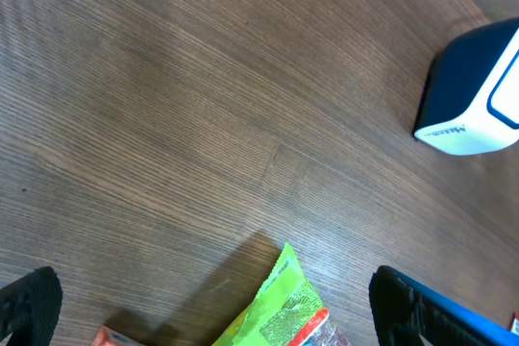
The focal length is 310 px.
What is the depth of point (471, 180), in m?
0.39
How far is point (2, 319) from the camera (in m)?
0.07
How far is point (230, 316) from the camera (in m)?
0.27
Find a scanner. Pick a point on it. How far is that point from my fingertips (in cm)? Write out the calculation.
Where the fingertips would meet: pixel (213, 284), depth ≈ 9.5 cm
Scanner: pixel (476, 96), depth ≈ 28.5 cm
Ahead = object depth − fingertip depth = 28.5 − 9.5 = 19.0 cm
Right of the fingertips ≈ 24.1 cm
Down from the fingertips ≈ -10.5 cm
Total distance = √(ahead² + right² + down²) = √(19.0² + 24.1² + (-10.5)²) = 32.4 cm
